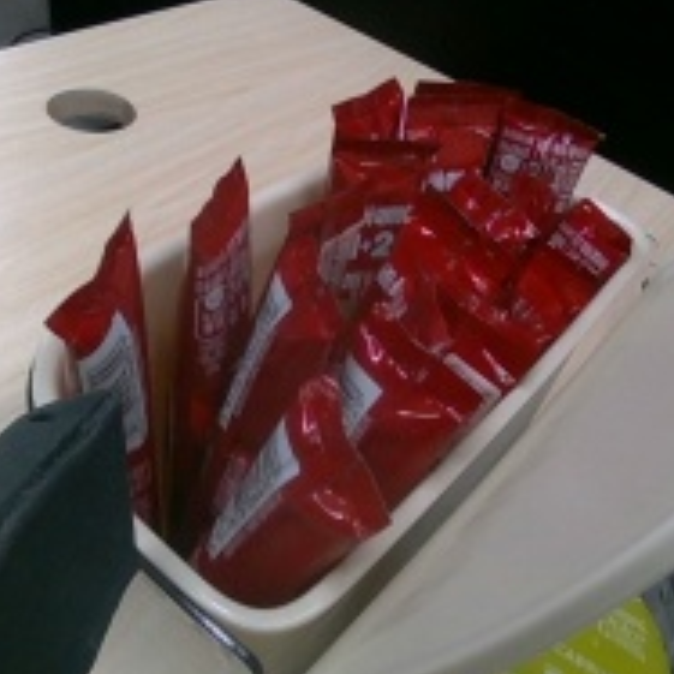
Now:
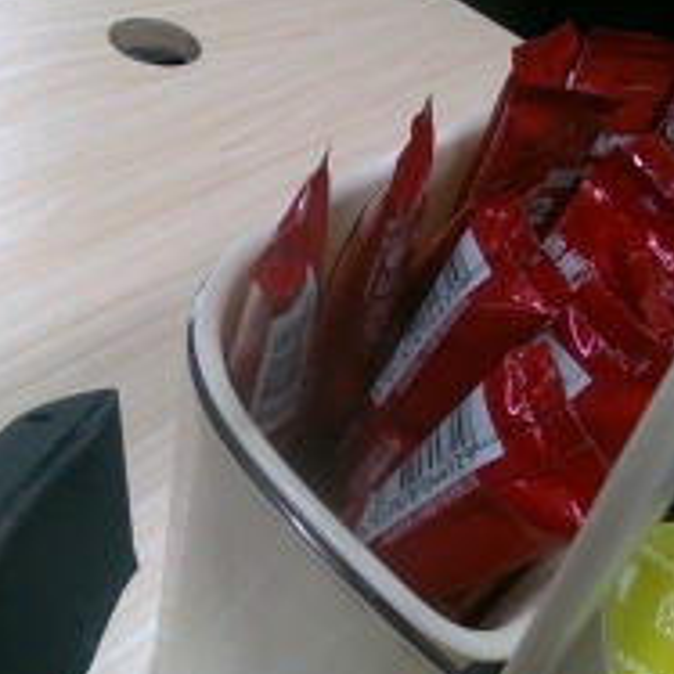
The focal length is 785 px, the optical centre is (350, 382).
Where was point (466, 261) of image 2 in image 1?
[275, 297]
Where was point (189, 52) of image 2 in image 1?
[125, 117]
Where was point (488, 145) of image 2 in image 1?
[325, 191]
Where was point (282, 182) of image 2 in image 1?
hidden
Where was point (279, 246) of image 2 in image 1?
[78, 297]
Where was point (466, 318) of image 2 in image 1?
[274, 348]
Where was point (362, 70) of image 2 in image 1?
[292, 120]
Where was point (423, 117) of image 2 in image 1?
[234, 173]
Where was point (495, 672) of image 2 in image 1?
[275, 645]
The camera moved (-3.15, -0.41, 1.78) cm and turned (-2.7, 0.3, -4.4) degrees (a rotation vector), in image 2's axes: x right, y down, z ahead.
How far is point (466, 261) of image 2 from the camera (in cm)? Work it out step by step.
In image 1: (275, 297)
Lens distortion: small
Without the rotation = (275, 297) rotated by (2.7, -0.3, 4.4) degrees = (279, 254)
Disparity in x = 279 - 466 = -187 px
Pixels from centre = 279 - 350 = -71 px
Depth = (focal length × move right - pixels from centre × move ahead) / disparity = (785 × (-3.15) - (-71) × 1.78) / (-187) = (-2472.75 - (-126.38)) / (-187) = -2346.37 / (-187) = 12.5 cm
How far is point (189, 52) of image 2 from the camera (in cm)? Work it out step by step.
In image 1: (125, 117)
Lens distortion: small
Without the rotation = (125, 117) rotated by (2.7, -0.3, 4.4) degrees = (139, 58)
Disparity in x = 139 - 189 = -50 px
Pixels from centre = 139 - 350 = -211 px
Depth = (focal length × move right - pixels from centre × move ahead) / disparity = (785 × (-3.15) - (-211) × 1.78) / (-50) = (-2472.75 - (-375.58)) / (-50) = -2097.17 / (-50) = 41.9 cm
